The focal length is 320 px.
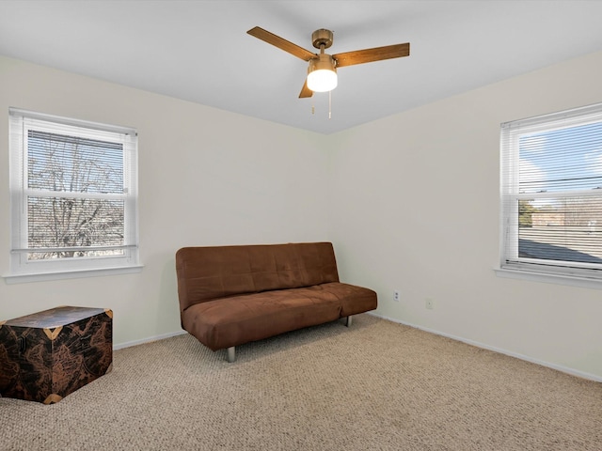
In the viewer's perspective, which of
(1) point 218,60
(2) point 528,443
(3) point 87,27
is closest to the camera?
(2) point 528,443

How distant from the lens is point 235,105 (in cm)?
335

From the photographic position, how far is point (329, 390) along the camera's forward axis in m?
2.17

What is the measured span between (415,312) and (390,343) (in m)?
0.61

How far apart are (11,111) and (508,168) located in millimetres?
4026

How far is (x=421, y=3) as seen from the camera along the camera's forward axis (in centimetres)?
179

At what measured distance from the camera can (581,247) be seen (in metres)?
2.47

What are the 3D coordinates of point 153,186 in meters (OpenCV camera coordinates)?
(-1.40, -0.37, 3.07)

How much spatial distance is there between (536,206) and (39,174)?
405 centimetres

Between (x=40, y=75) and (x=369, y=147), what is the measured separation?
3.17 m

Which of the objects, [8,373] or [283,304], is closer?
[8,373]

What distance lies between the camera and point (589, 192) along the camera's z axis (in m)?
2.41

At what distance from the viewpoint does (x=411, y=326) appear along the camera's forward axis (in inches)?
137

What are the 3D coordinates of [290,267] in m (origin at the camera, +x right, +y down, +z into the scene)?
(-0.12, 0.47, 3.65)

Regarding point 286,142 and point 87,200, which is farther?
point 286,142

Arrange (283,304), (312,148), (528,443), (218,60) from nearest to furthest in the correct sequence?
(528,443) → (218,60) → (283,304) → (312,148)

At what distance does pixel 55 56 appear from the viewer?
2389 millimetres

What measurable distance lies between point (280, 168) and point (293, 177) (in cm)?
21

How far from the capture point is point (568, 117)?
2504 millimetres

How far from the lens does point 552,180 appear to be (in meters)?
2.59

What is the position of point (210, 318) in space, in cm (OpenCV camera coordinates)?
(-71, 72, 252)

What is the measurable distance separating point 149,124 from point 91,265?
1376mm

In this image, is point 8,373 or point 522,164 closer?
point 8,373
